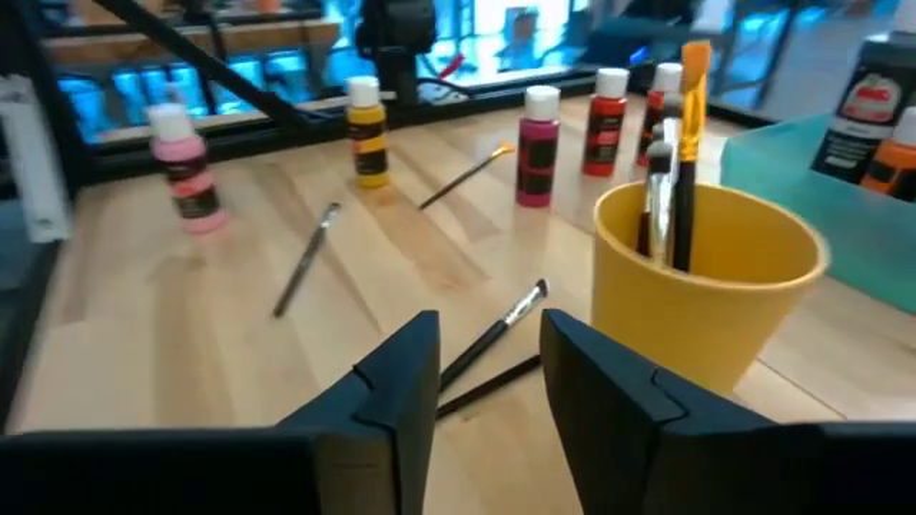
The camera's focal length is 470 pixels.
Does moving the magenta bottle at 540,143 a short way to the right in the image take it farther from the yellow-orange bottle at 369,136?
yes
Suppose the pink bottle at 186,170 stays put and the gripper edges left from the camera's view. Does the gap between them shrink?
yes
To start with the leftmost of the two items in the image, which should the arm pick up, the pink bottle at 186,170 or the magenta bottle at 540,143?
the pink bottle
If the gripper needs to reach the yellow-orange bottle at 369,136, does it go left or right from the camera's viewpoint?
left
